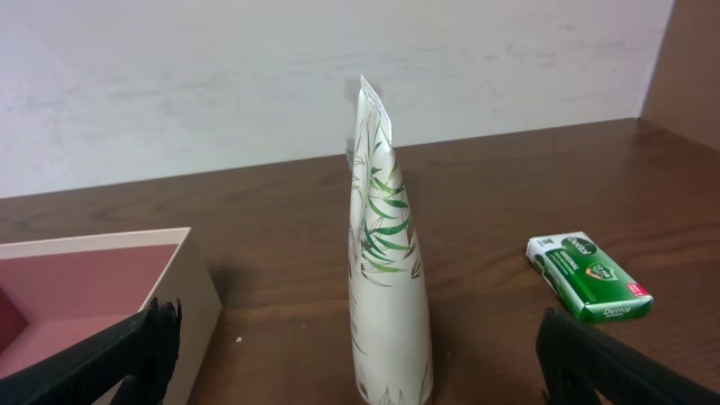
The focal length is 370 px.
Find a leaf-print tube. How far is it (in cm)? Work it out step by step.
Location: (388, 297)
Edge pixels: (350, 244), (417, 239)
Apparent span = sqrt((417 - 350)^2 + (244 - 239)^2) = 67 px
Real span ≈ 3.2 cm
Depth = focal length * real span / apparent span = 370 * 3.2 / 67 = 17.7 cm
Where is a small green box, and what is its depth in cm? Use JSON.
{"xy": [601, 294], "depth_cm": 27.4}
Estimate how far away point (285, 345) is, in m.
0.295
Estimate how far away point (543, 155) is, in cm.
53.6
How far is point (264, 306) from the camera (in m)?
0.335
